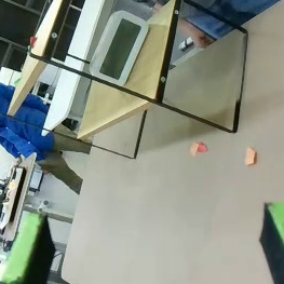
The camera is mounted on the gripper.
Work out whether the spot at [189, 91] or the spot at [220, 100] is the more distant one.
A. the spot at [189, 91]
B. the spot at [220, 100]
A.
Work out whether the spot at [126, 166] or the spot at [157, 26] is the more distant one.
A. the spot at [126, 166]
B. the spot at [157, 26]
A.
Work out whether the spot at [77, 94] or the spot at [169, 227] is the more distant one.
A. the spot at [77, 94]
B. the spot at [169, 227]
A.
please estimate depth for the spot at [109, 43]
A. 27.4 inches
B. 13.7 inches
A.
